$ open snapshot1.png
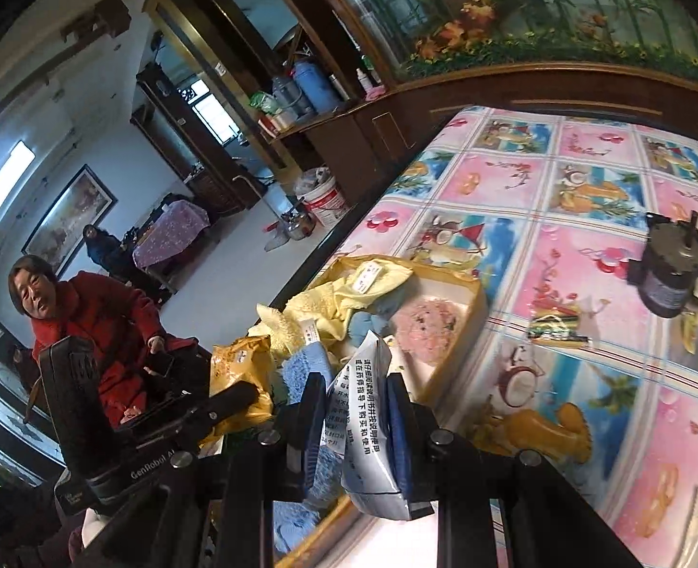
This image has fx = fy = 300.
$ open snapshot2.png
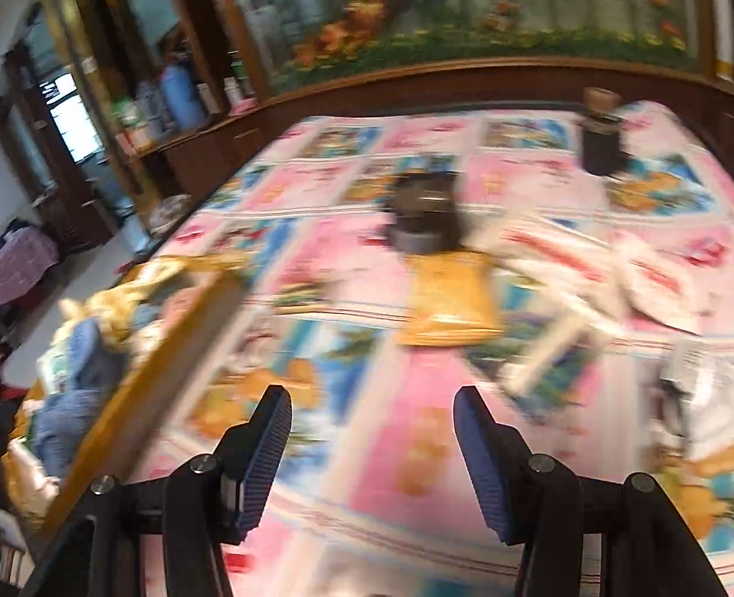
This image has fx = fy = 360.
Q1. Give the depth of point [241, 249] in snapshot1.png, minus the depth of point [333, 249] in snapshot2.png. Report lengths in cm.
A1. 243.6cm

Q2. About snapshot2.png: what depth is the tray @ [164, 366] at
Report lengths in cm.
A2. 24.5cm

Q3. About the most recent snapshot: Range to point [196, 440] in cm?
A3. 22.4cm

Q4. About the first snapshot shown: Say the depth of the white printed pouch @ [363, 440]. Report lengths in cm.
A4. 8.2cm

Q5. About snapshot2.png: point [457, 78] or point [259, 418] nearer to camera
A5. point [259, 418]

